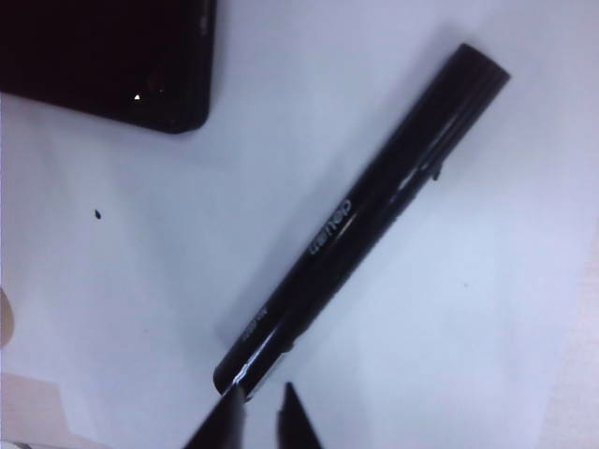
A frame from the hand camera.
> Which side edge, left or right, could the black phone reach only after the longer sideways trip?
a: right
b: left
a: right
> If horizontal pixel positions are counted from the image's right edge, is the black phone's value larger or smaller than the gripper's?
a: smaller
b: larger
b: larger
